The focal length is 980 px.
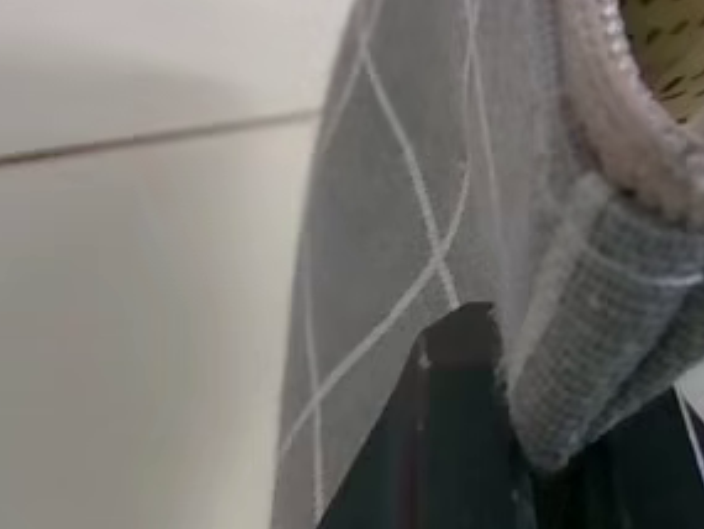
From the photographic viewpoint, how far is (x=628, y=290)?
0.184ft

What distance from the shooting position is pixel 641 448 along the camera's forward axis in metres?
0.07

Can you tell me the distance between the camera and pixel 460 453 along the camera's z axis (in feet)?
0.21

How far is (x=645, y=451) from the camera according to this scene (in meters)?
0.06

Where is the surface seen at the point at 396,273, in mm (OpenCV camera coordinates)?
(6, 1, 121)

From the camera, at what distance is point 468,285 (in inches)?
3.98

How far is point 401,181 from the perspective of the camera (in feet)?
0.42

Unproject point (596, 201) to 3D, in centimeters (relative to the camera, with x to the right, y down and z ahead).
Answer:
(1.4, -0.4, 5.5)

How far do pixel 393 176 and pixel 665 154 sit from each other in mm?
78

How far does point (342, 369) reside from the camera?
5.14 inches

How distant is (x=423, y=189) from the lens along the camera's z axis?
0.12 meters

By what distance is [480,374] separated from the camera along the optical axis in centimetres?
7.1

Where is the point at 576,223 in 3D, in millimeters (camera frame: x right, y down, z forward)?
(13, -2, 57)
